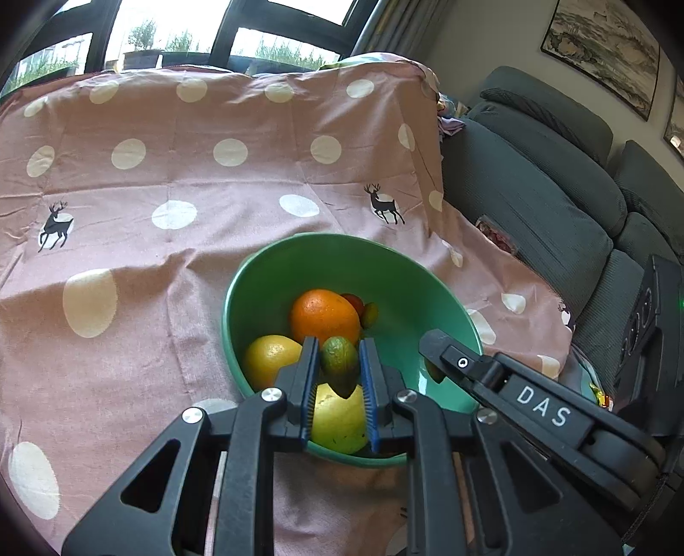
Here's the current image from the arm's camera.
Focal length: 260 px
> Can you measure the pink cloth at x=171, y=171 to the small green fruit at x=340, y=364? Measure in centimetres.
Roughly 41.7 cm
> For this image, determine the depth of the grey sofa at x=556, y=180. Measure in centimetres.
Roughly 55.6 cm
> The green bowl at x=385, y=274 — depth? Measure in centimetres.
Roughly 26.0 cm
> Which is nearer to the camera, would you say: the small green fruit at x=340, y=364 or the pink cloth at x=171, y=171?
The small green fruit
> Tell me the distance from the viewpoint to the yellow-green pear at x=340, y=417. Measure in centimetres.
Roughly 14.1 cm
> Is pixel x=332, y=243 located more distant from the camera compared to the yellow lemon at x=267, y=357? (Y/N)
Y
